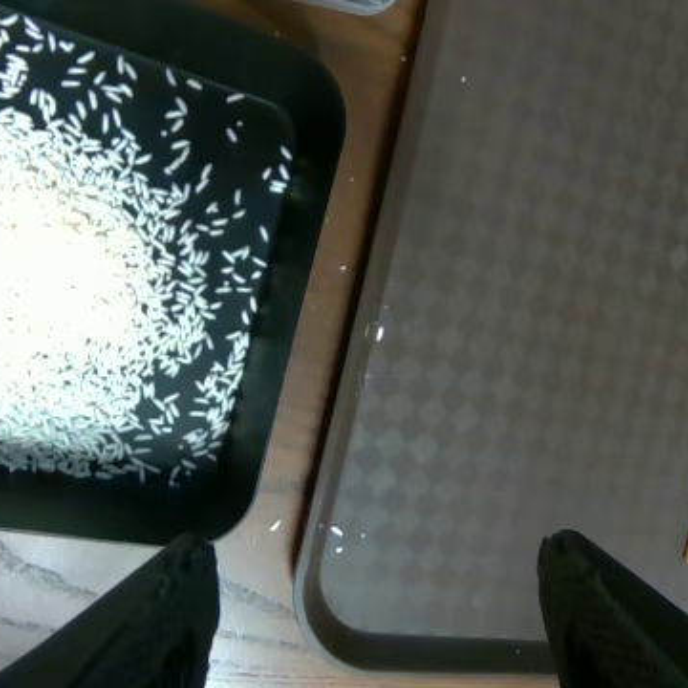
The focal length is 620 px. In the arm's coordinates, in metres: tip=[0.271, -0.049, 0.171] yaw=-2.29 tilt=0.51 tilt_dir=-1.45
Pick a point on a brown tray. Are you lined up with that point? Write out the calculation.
Brown tray: at (604, 115)
Spot straight below the gripper: (222, 390)
Gap right in the picture ≈ 0.187 m
Gap up in the picture ≈ 0.131 m
Picture right, in the arm's axes = (cos(yaw), sin(yaw)) = (cos(-2.29), sin(-2.29)) = (-0.659, -0.752)
Picture up, in the arm's axes = (-sin(yaw), cos(yaw)) = (0.752, -0.659)
Move = gap right × picture right + gap up × picture up = 0.187 × (-0.659, -0.752) + 0.131 × (0.752, -0.659) = (-0.025, -0.227) m
New position = tip + move = (0.271, -0.049) + (-0.025, -0.227) = (0.246, -0.276) m
Distance to move = √((-0.025)² + (-0.227)²) = 0.228 m
Lined up (within 0.02 m)? 0.228 ≥ 0.02, so no
